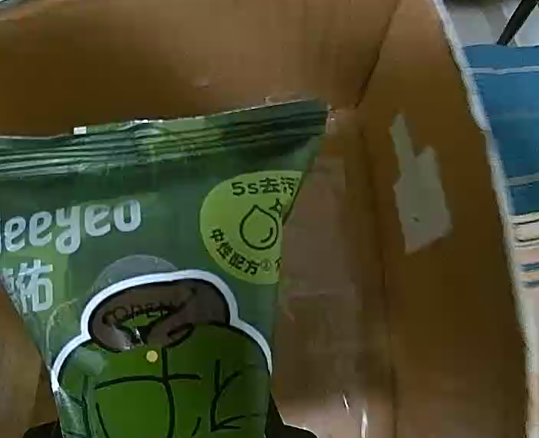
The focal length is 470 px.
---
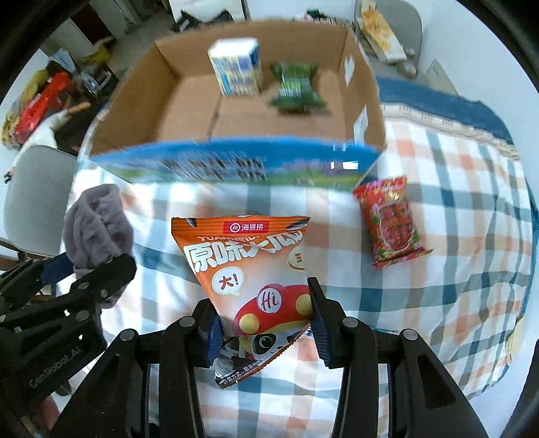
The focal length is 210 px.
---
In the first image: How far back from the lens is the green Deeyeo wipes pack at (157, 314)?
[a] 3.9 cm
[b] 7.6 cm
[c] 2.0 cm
b
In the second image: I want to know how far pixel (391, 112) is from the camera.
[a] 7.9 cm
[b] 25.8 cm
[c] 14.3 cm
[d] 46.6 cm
b
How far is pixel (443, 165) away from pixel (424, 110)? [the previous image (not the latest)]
2.0 cm
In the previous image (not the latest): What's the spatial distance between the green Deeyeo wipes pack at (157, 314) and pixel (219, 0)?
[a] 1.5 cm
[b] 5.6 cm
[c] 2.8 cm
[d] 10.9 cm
d
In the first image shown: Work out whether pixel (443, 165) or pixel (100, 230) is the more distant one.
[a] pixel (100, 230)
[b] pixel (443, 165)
b
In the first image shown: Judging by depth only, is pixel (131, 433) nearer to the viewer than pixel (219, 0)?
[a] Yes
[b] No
a
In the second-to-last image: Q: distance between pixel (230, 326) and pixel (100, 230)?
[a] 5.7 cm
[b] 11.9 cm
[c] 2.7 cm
c
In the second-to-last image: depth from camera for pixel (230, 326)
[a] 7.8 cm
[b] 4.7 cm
a
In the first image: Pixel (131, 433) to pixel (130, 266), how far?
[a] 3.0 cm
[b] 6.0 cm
a
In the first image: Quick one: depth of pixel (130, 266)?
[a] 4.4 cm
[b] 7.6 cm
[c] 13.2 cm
b
